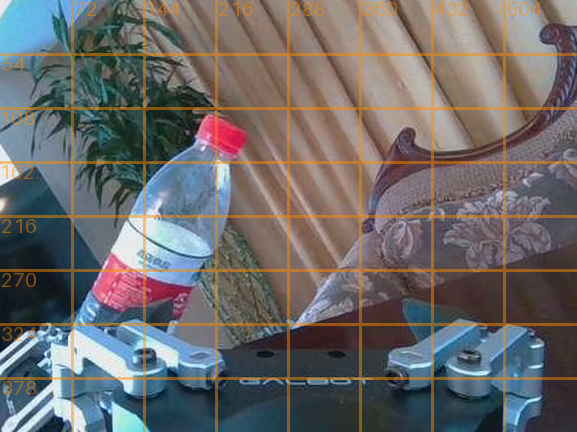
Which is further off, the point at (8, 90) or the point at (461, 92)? The point at (8, 90)
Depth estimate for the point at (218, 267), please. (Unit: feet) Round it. 7 feet
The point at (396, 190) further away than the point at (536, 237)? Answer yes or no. Yes
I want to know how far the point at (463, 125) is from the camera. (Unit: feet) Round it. 7 feet
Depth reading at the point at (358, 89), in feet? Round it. 8 feet
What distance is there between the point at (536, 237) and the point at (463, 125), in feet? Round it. 3 feet
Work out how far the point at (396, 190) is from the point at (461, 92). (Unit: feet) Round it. 2 feet
